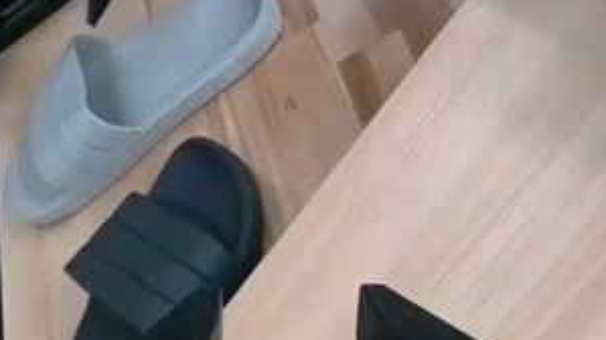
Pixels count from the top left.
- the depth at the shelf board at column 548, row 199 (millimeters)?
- 294 mm
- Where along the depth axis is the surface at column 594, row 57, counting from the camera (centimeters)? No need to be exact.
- 31 cm
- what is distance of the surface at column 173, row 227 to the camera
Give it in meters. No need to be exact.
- 0.38 m
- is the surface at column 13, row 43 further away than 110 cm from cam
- No
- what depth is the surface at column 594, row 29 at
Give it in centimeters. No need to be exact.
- 31 cm
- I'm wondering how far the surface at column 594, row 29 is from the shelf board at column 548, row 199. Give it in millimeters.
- 83 mm
